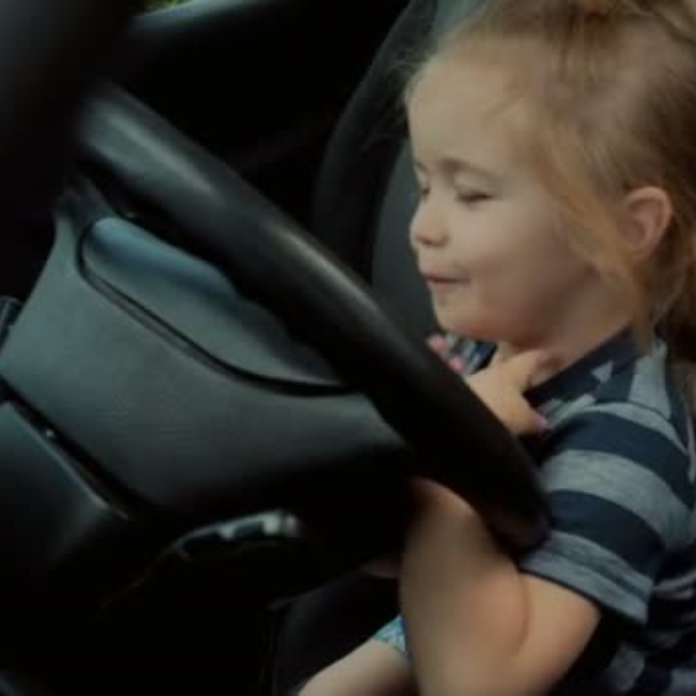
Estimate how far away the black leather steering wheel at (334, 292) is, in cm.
69.3
